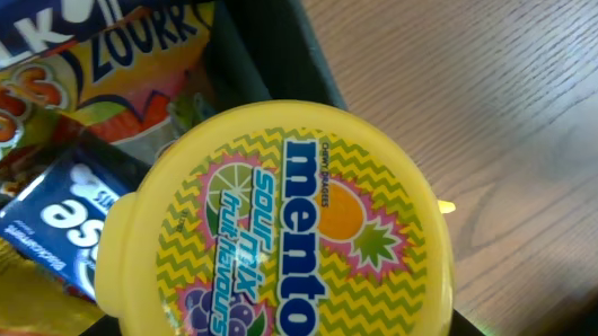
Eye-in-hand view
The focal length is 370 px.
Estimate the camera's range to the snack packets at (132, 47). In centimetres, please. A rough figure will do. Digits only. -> 11
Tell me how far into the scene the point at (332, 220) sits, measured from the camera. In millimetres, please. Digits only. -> 69
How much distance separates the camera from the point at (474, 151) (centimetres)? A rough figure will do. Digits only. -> 25
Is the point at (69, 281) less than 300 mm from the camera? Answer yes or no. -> Yes.
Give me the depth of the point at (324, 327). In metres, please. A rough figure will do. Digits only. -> 0.06
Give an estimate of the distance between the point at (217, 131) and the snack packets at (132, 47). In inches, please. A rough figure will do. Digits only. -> 2
